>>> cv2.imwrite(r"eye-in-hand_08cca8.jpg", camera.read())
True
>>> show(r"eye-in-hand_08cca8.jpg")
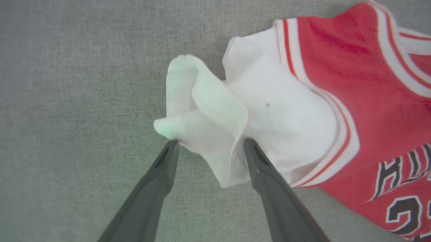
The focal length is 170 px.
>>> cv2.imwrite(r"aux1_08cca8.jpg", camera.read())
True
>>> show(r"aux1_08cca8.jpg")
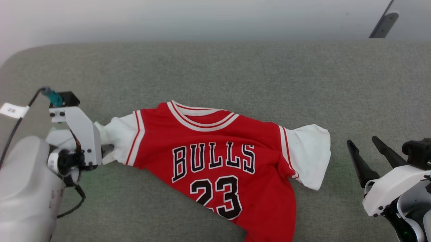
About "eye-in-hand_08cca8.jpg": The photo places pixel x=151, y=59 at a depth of 5 inches.
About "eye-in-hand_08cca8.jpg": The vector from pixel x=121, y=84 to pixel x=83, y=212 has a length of 5 inches.
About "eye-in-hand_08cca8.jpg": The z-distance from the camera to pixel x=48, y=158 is 5 inches.
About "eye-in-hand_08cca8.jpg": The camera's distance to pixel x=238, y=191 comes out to 6 inches.
